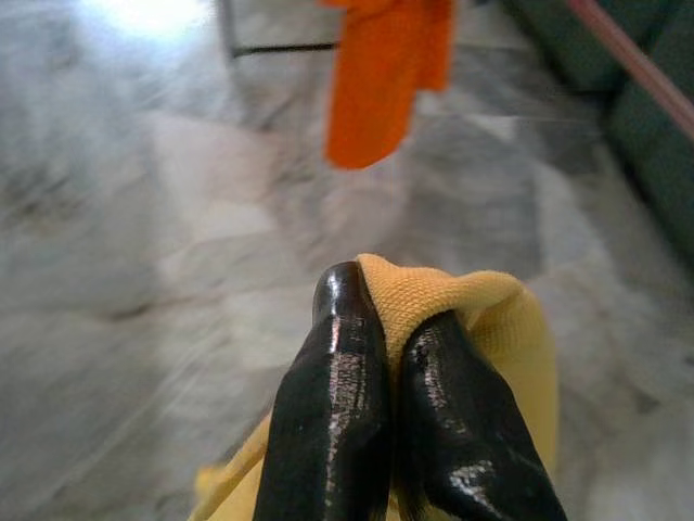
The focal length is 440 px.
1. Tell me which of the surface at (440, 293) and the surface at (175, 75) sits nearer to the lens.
The surface at (440, 293).
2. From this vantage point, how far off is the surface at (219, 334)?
0.791 metres.
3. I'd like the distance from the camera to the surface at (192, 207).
0.895 metres.
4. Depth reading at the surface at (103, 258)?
0.839 metres.
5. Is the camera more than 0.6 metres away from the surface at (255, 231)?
Yep.
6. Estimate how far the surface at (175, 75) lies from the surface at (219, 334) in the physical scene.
0.686 metres.
